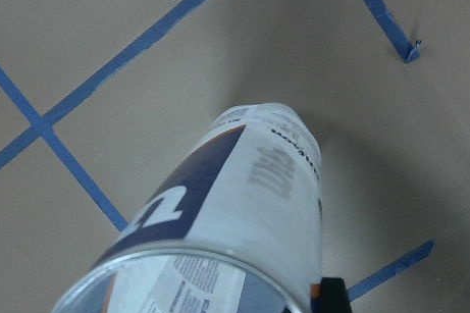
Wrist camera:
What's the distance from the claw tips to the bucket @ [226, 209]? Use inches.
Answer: ~1.8 inches
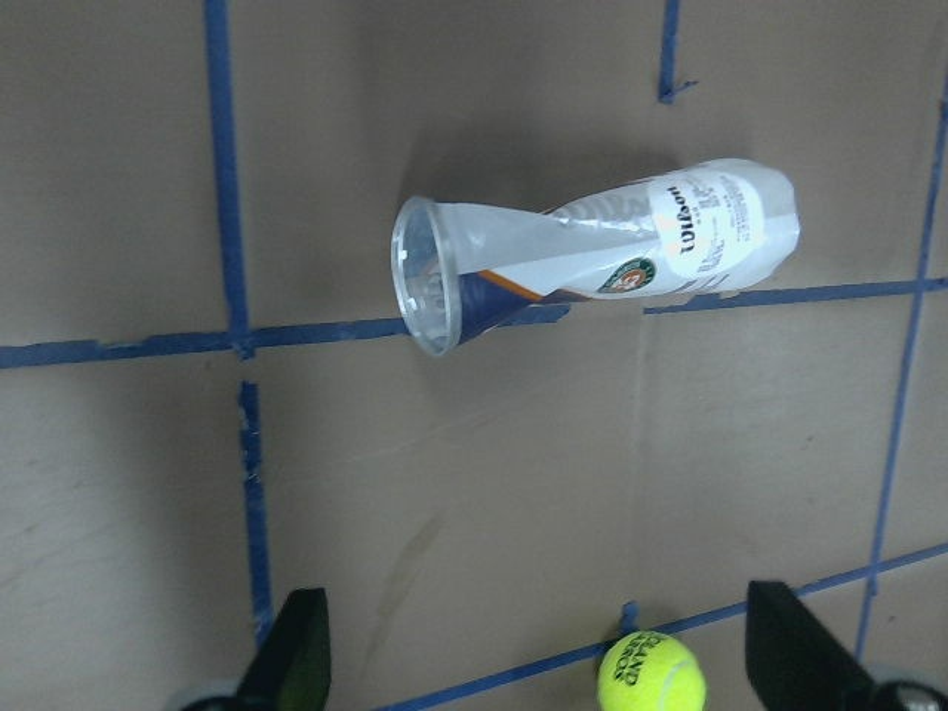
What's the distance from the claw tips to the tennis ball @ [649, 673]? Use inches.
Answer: ~12.6 inches
